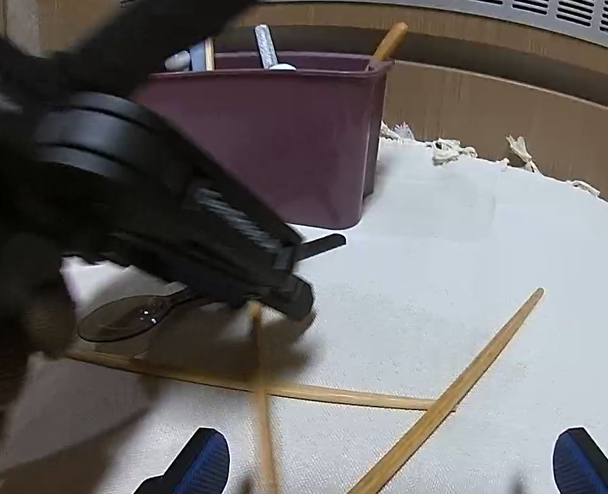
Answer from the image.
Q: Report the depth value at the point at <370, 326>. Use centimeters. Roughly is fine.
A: 22 cm
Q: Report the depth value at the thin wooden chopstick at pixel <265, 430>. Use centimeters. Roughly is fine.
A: 17 cm
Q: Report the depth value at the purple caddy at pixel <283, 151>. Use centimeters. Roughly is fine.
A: 27 cm
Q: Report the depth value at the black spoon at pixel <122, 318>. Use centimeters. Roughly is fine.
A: 23 cm
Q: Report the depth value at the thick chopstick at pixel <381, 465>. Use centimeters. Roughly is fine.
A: 16 cm
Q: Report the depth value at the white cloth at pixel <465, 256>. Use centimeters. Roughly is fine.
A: 27 cm
